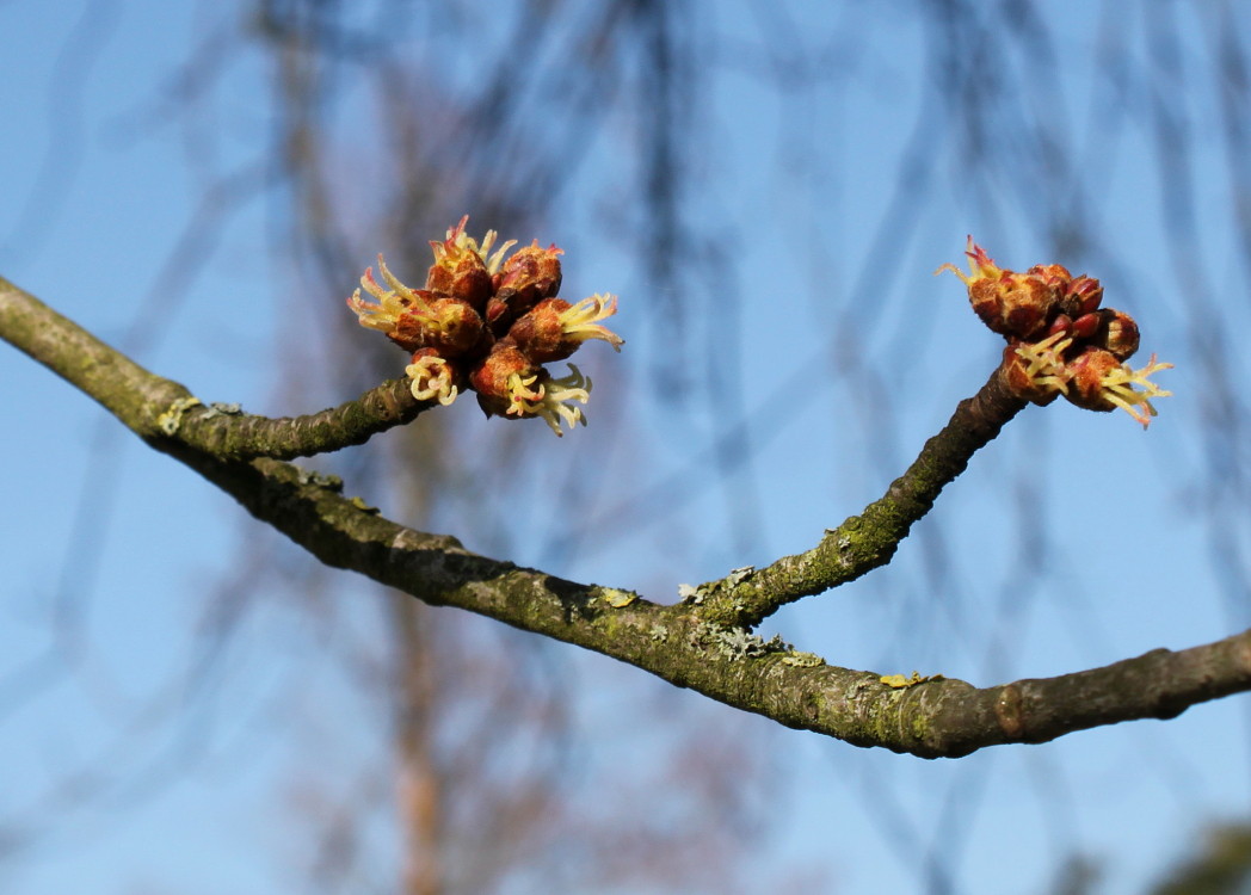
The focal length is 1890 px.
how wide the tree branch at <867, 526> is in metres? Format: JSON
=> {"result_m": 0.003}
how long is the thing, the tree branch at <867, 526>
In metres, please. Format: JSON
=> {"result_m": 0.023}
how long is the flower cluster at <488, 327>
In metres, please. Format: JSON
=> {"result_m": 0.016}
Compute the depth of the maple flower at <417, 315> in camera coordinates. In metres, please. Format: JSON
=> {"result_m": 0.115}
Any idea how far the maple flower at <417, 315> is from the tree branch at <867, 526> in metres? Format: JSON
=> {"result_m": 0.030}
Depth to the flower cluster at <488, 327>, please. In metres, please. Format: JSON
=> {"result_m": 0.116}
